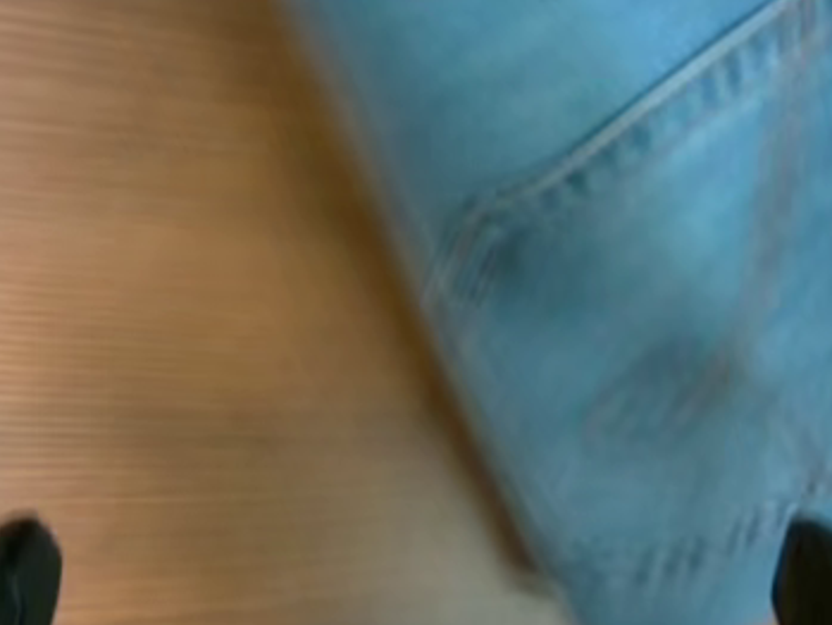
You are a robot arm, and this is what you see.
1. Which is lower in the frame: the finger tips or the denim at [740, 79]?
the finger tips
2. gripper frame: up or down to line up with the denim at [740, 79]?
up
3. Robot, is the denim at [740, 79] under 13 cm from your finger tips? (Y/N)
N
